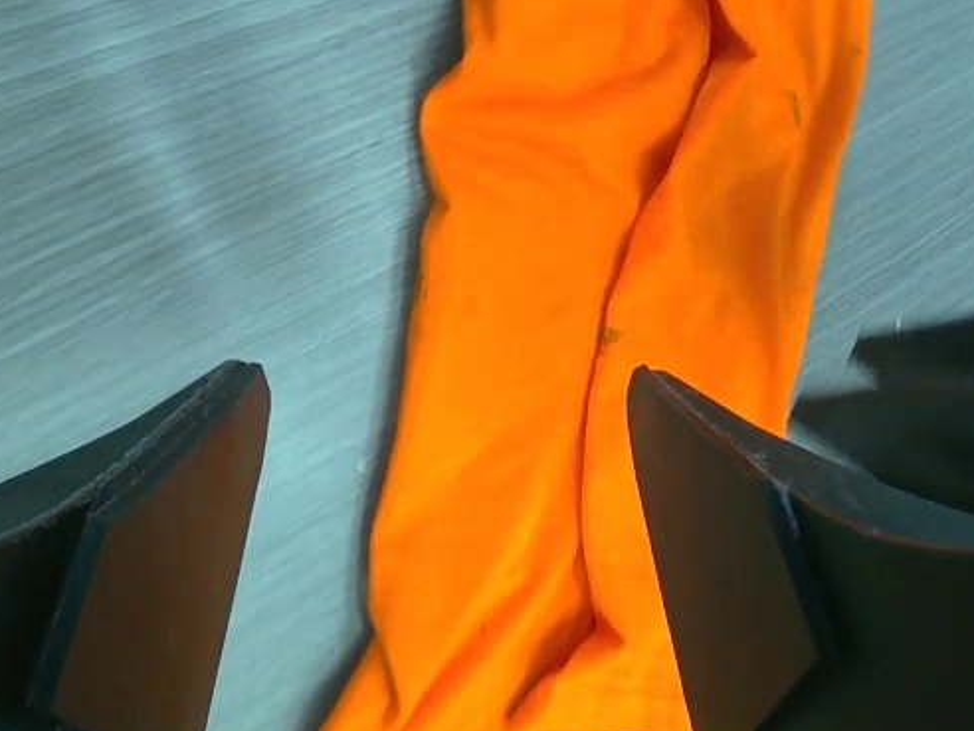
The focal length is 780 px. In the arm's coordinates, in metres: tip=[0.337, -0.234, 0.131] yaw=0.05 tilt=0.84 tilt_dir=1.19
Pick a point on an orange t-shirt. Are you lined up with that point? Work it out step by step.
Orange t-shirt: at (620, 280)
Going straight down, the gripper lands at: (297, 296)
Gap right in the image ≈ 0.124 m
Gap up in the image ≈ -0.001 m
Image right, in the arm's axes = (cos(yaw), sin(yaw)) = (cos(0.05), sin(0.05)) = (0.999, 0.050)
Image up, in the arm's axes = (-sin(yaw), cos(yaw)) = (-0.050, 0.999)
Move = gap right × image right + gap up × image up = 0.124 × (0.999, 0.050) + (-0.001) × (-0.050, 0.999) = (0.124, 0.005) m
New position = tip + move = (0.337, -0.234) + (0.124, 0.005) = (0.461, -0.229) m
Distance to move = √(0.124² + 0.005²) = 0.124 m
Lined up (within 0.02 m)? 0.124 ≥ 0.02, so no
